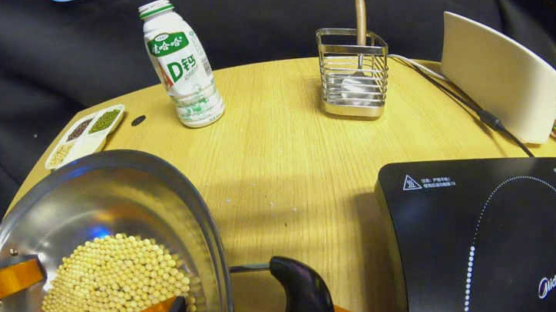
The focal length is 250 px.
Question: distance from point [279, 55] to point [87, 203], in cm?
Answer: My estimate is 54.7cm.

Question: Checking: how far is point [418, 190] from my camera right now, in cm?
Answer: It's roughly 14.2cm from the lens.

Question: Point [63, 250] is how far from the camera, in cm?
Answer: Somewhere near 15.9cm.

